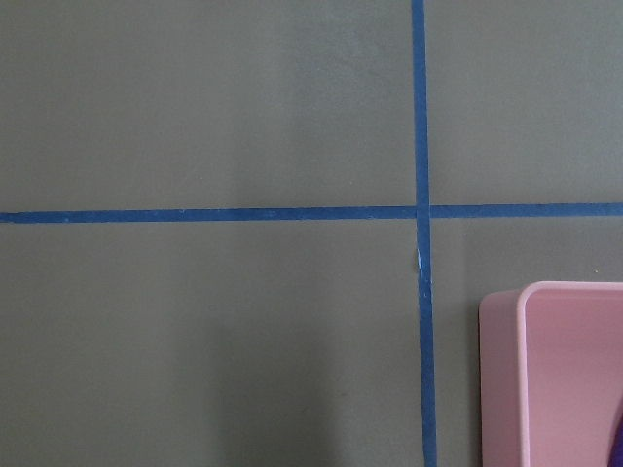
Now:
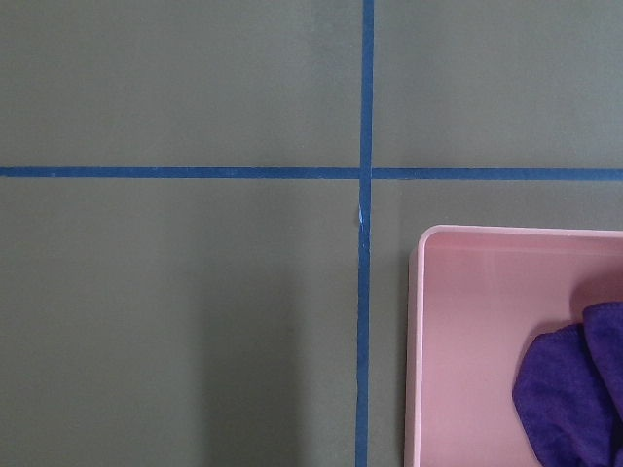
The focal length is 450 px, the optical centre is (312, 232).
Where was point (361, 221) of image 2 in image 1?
[421, 267]
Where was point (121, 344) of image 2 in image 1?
[145, 416]
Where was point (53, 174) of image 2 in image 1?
[66, 220]
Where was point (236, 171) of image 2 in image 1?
[274, 212]
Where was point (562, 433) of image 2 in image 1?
out of view
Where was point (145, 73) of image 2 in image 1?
[170, 104]
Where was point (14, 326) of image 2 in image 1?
[21, 396]
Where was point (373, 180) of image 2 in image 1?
[432, 219]
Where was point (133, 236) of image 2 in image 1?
[158, 289]
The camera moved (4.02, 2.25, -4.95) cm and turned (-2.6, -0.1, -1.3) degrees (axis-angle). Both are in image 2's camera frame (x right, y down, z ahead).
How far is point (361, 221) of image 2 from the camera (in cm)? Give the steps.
Same point in image 1: (421, 267)
Lens distortion: small
Without the rotation = (421, 267) rotated by (2.6, 0.1, 1.3) degrees = (421, 249)
Disparity in x = 421 - 361 = 60 px
Pixels from centre = 421 - 312 = 109 px
Depth = (focal length * move right - pixels from centre * move ahead) / disparity = (450 * 4.02 - 109 * (-4.95)) / 60 = (1809 - (-539.55)) / 60 = 2348.55 / 60 = 39.1 cm
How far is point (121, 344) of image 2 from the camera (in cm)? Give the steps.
Same point in image 1: (145, 416)
Lens distortion: small
Without the rotation = (145, 416) rotated by (2.6, 0.1, 1.3) degrees = (145, 389)
Disparity in y = 389 - 344 = 45 px
Pixels from centre = 389 - 232 = 157 px
Depth = (focal length * move down - pixels from centre * move ahead) / disparity = (450 * 2.25 - 157 * (-4.95)) / 45 = (1012.5 - (-777.15)) / 45 = 1789.65 / 45 = 39.8 cm
